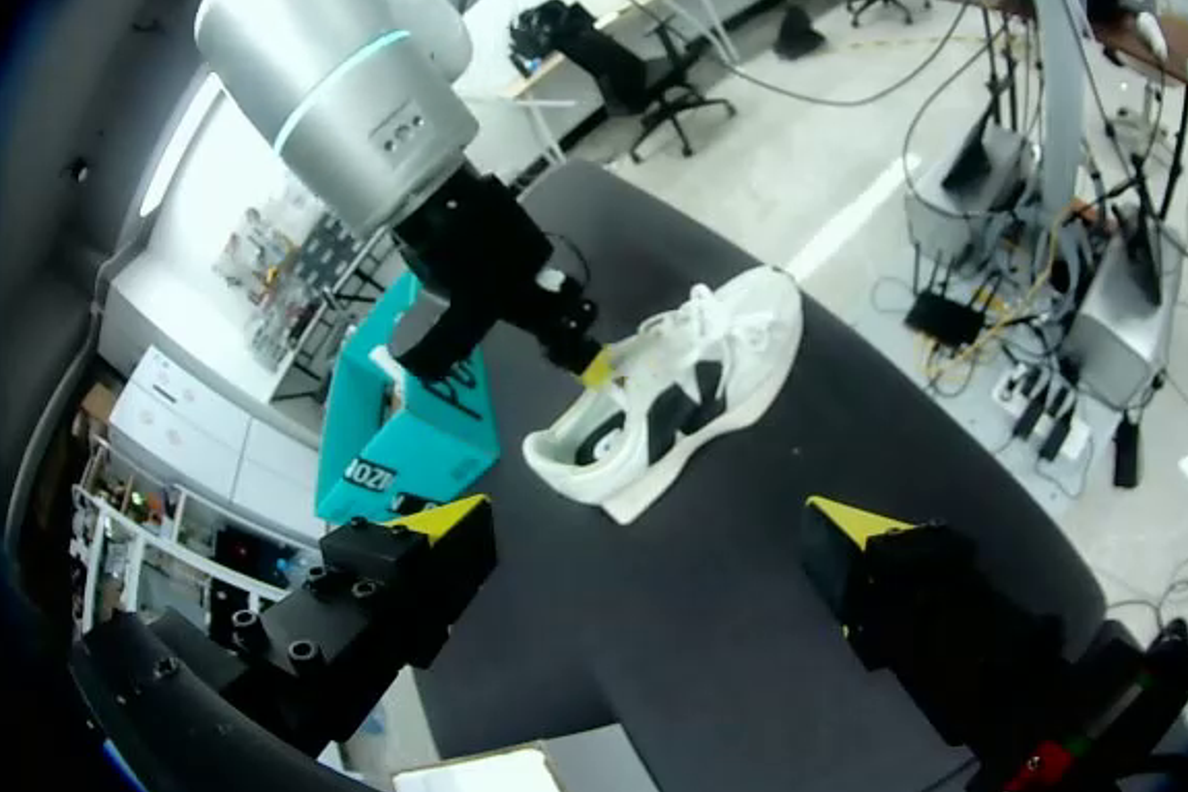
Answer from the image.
<question>Okay, and how long is the shoe at pixel <705, 367>?</question>
<answer>279 mm.</answer>
